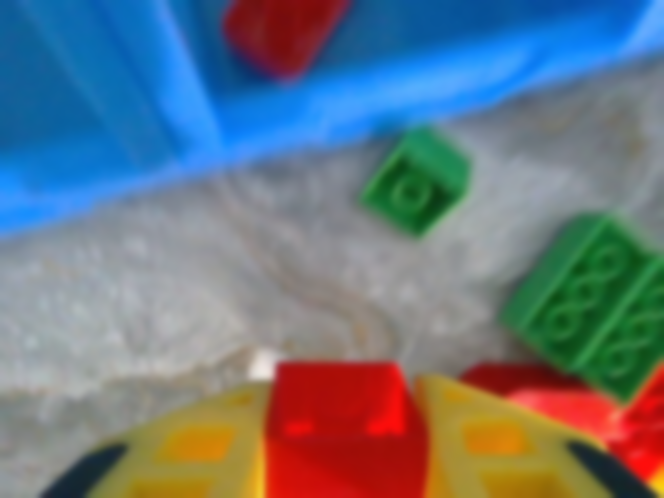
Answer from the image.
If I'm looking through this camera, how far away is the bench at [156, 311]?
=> 16.9 centimetres
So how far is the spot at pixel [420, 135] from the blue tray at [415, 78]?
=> 3.8 centimetres
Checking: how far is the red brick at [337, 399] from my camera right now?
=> 8.2 centimetres
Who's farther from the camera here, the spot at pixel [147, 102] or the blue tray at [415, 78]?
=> The blue tray at [415, 78]
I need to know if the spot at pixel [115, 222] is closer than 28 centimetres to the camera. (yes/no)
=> Yes
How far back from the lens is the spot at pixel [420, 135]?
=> 15.8 centimetres
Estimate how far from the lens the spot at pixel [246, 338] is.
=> 17.4 centimetres
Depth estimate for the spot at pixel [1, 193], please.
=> 10.9 centimetres
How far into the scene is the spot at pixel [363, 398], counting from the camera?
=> 8.2 centimetres
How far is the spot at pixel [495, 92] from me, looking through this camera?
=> 14.2 centimetres
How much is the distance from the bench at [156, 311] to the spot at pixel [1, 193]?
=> 7.4 centimetres
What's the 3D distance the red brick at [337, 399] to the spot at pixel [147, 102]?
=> 7.9 centimetres
